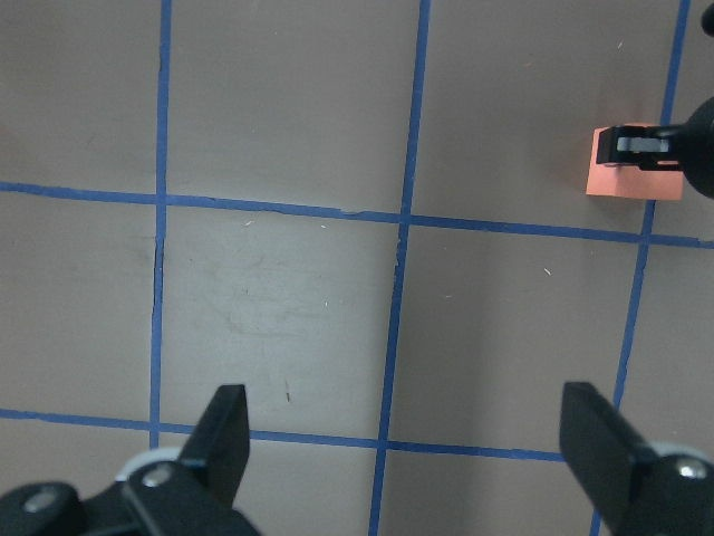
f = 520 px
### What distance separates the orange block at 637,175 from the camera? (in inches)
17.7

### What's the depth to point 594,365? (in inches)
21.2

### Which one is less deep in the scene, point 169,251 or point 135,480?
point 135,480

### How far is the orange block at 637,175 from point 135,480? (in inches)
18.3

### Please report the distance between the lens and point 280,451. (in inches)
21.7

